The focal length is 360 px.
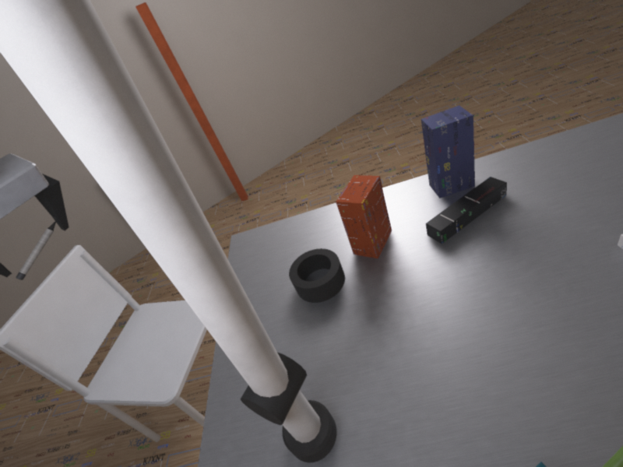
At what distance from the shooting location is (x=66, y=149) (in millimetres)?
2314

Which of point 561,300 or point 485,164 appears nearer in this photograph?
point 561,300

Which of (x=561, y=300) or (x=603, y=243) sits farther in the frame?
(x=603, y=243)

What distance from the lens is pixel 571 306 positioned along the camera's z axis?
57.3 cm

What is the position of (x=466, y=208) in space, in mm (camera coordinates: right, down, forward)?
(330, -54, 758)

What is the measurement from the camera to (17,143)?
2.17 meters

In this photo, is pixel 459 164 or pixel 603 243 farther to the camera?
pixel 459 164

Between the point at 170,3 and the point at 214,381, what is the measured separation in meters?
2.54

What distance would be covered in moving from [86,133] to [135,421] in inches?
66.09

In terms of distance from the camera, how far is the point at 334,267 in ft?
2.41

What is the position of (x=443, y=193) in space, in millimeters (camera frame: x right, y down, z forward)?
(318, -97, 856)

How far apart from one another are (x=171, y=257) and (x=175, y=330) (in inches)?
51.55

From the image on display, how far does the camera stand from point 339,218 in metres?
0.93

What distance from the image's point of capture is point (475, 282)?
2.166 ft

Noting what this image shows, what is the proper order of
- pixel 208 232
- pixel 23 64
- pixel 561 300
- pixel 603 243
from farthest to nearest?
pixel 603 243
pixel 561 300
pixel 208 232
pixel 23 64

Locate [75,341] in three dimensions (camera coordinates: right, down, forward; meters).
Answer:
(-0.867, 0.397, 1.306)

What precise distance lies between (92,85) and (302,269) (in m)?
0.64

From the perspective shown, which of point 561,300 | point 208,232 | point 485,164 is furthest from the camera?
point 485,164

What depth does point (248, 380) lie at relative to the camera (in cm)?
39.3

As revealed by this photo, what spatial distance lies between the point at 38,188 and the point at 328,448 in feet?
1.77

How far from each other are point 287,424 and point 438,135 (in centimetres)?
62.5

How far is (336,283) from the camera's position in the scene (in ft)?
2.40

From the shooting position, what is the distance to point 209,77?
2636 millimetres
